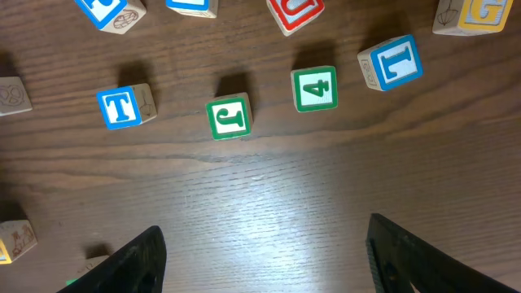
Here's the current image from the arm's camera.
Question: Is the cube at (x=229, y=111) wider than a width of 1.6 cm? True or false?
Answer: True

Question: If the cube at (x=229, y=111) stays put, which way does the block at (x=389, y=61) go to reach it, right or left?
Answer: Left

Question: To get to the cube at (x=229, y=111), what vertical direction in the photo does the block at (x=389, y=61) need to move in?
Answer: Down

